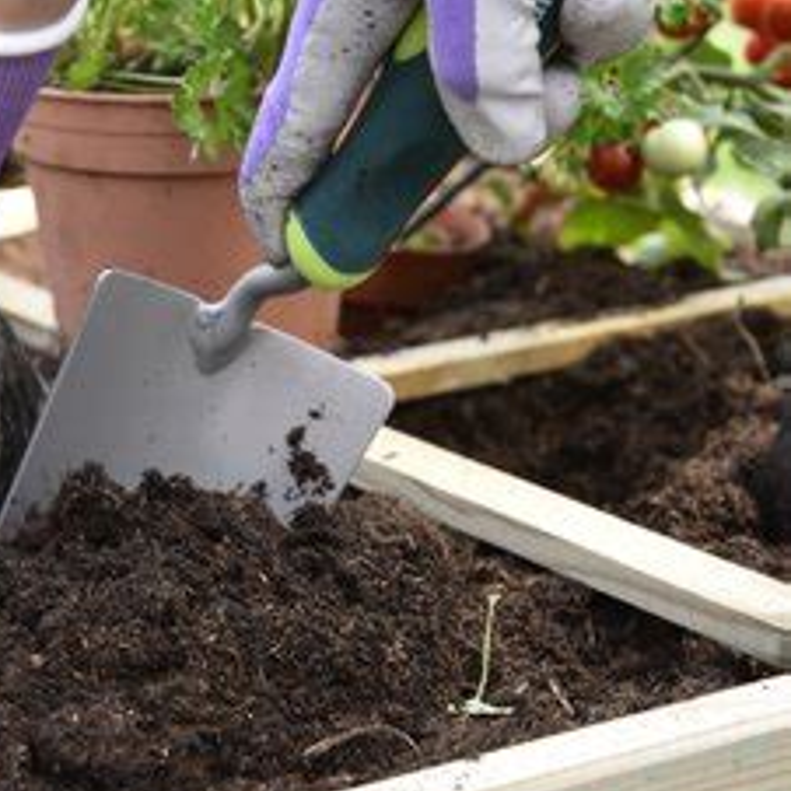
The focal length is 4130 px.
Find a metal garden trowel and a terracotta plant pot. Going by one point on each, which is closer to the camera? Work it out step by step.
Metal garden trowel: at (351, 204), depth: about 110.3 cm
Terracotta plant pot: at (141, 208), depth: about 131.7 cm
Compare the depths: 110.3 < 131.7
Closer to the camera: metal garden trowel
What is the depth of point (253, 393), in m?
1.16
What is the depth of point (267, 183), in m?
1.11
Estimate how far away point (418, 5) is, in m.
1.08
